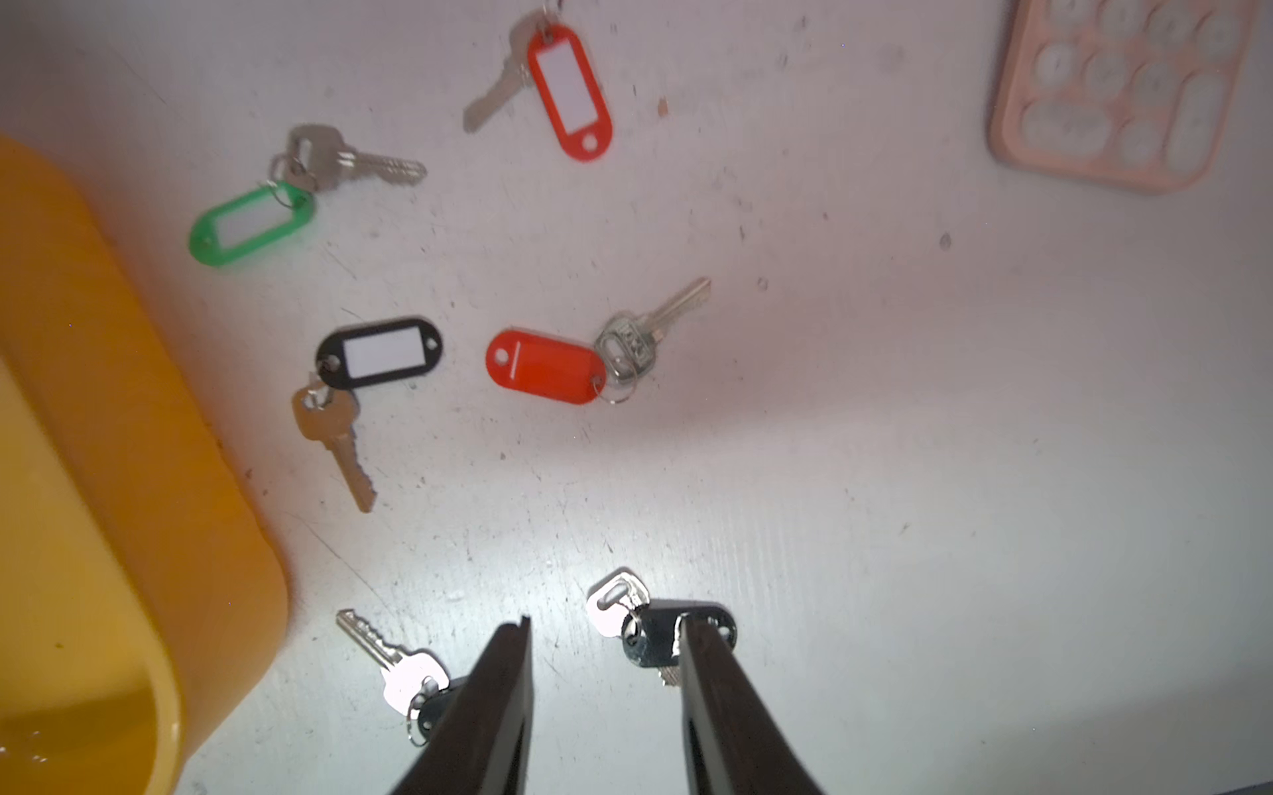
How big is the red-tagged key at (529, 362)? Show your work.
True size ≈ 4.9 cm
Endpoints: (486, 352), (605, 381)
Size in the image = √((605 − 486)² + (381 − 352)²) = 122 px
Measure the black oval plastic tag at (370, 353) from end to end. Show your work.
True size ≈ 5.0 cm
Endpoints: (316, 365), (441, 339)
Size in the image = √((441 − 316)² + (365 − 339)²) = 128 px
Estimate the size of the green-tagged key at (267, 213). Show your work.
True size ≈ 5.1 cm
Endpoints: (190, 250), (310, 193)
Size in the image = √((310 − 190)² + (250 − 193)²) = 133 px
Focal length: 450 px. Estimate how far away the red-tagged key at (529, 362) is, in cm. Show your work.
Depth = focal length × true size / size in the image = 450 × 4.9 / 122 = 18.1 cm
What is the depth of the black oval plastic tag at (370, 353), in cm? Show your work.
Depth = focal length × true size / size in the image = 450 × 5.0 / 128 = 17.6 cm
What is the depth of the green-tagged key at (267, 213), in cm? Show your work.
Depth = focal length × true size / size in the image = 450 × 5.1 / 133 = 17.3 cm
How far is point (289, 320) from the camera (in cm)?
18.0
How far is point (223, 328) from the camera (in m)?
0.179
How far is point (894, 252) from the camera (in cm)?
18.6
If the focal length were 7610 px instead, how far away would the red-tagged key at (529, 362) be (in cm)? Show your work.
Depth = focal length × true size / size in the image = 7610 × 4.9 / 122 = 305.6 cm
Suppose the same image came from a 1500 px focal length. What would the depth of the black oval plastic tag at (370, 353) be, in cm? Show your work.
Depth = focal length × true size / size in the image = 1500 × 5.0 / 128 = 58.6 cm
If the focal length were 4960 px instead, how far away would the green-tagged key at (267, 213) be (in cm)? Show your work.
Depth = focal length × true size / size in the image = 4960 × 5.1 / 133 = 190.2 cm
